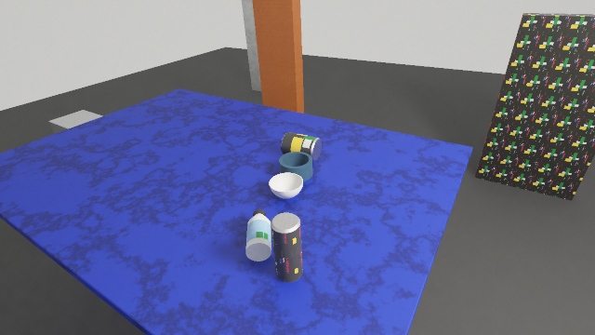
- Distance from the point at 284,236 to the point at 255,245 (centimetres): 11.5 centimetres
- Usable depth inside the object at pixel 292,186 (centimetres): 3.9 centimetres
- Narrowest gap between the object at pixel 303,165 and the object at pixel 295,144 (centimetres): 1.1 centimetres
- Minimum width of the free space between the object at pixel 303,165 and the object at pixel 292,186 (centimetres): 1.4 centimetres
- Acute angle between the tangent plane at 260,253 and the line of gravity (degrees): 0°
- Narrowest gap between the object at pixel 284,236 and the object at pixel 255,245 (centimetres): 2.3 centimetres
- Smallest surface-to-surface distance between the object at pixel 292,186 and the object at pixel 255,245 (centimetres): 7.2 centimetres
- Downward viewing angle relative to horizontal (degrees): 32°
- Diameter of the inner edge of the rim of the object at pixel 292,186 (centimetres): 8.4 centimetres
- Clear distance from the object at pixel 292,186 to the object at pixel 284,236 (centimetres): 18.7 centimetres
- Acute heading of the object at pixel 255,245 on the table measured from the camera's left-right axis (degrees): 85°
